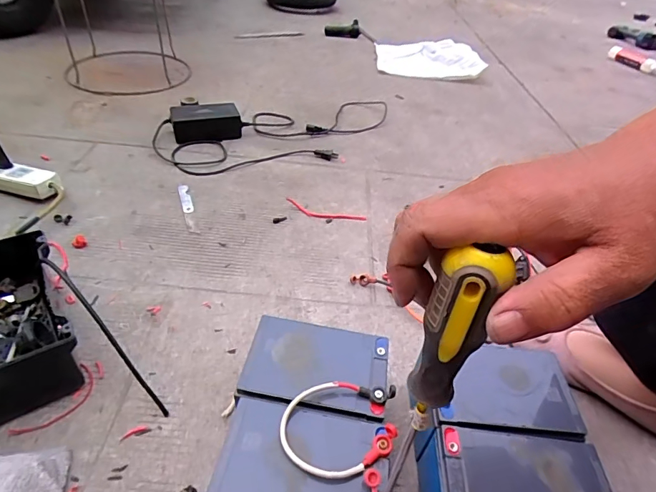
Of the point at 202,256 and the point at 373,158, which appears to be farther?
the point at 373,158

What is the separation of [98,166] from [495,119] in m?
1.013

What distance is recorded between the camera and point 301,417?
0.395 m

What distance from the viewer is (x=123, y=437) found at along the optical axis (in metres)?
0.461

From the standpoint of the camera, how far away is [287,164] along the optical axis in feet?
2.992

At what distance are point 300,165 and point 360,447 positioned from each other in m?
0.648

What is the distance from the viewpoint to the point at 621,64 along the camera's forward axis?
164.5cm

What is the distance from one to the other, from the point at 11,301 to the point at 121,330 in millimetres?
153

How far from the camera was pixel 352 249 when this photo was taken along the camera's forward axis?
721 mm

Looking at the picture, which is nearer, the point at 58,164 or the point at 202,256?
the point at 202,256

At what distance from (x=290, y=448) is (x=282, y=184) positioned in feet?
1.917

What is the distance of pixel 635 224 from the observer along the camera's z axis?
17.0 cm

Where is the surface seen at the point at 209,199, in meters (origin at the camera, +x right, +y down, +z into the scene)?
(-0.226, -0.090, 0.793)

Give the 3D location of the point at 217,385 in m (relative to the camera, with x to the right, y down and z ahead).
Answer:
(-0.137, 0.174, 0.517)

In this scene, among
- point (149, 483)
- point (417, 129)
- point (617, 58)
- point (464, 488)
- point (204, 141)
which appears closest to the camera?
point (464, 488)

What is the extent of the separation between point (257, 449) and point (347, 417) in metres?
0.088

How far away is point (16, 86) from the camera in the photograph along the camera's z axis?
44.85 inches

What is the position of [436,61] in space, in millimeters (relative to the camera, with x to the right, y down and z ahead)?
(388, -661, 1488)

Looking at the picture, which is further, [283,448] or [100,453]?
[100,453]

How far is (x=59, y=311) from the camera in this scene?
586mm

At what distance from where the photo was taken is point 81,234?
69.9cm

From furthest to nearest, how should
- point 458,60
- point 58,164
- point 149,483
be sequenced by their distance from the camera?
point 458,60 > point 58,164 > point 149,483

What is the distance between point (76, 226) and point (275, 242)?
344 millimetres
